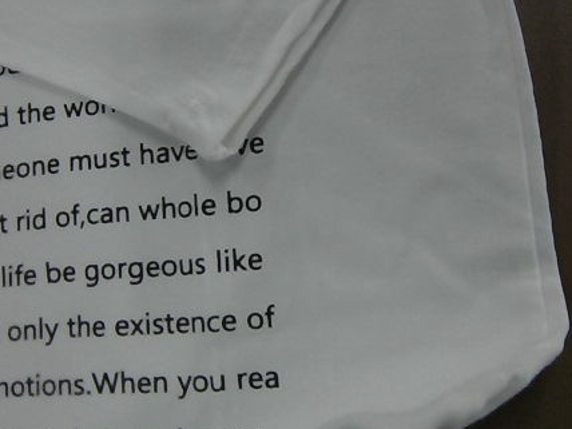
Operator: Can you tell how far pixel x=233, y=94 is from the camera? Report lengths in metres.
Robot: Approx. 0.239 metres.
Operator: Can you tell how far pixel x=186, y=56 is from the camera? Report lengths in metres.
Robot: Approx. 0.244 metres.
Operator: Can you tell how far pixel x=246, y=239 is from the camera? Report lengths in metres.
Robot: Approx. 0.239 metres.
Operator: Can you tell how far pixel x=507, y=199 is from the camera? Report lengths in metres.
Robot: Approx. 0.215 metres.
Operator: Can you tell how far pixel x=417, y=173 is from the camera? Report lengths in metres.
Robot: Approx. 0.224 metres.
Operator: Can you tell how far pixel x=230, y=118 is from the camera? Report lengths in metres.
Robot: Approx. 0.238 metres.
